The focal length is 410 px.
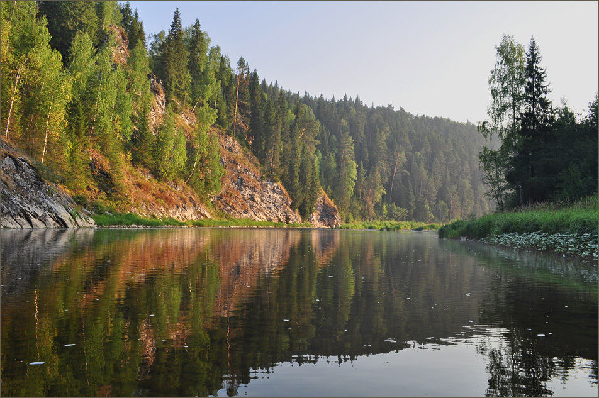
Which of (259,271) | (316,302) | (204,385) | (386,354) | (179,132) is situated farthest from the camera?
(179,132)

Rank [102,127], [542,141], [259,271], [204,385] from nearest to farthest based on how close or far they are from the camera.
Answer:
[204,385] < [259,271] < [542,141] < [102,127]

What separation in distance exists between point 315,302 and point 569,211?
2251 centimetres

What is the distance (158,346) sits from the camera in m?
5.96

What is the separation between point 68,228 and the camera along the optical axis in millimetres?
40656

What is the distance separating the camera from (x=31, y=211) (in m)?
38.0

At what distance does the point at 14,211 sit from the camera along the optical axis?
36312 millimetres

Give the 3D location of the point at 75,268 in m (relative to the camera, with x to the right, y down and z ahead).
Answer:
(-7.38, 2.28, 13.62)

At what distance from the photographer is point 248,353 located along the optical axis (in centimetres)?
578

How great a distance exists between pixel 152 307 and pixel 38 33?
5004 centimetres

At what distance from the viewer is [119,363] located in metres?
5.22

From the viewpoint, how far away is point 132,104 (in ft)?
222

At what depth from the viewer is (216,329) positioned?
22.7ft

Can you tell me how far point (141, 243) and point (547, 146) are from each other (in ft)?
122

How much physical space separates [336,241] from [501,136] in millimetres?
24003

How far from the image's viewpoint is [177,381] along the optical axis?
4.71 m

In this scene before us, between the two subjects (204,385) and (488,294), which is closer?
(204,385)

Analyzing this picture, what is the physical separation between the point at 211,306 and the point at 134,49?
7610cm

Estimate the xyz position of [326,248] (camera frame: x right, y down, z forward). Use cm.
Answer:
(184, 330, 2781)

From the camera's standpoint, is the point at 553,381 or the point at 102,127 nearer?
the point at 553,381

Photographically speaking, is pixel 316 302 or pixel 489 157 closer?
pixel 316 302

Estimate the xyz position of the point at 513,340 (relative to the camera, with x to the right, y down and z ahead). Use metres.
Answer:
(3.40, 2.25, 6.57)

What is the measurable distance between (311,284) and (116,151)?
174ft
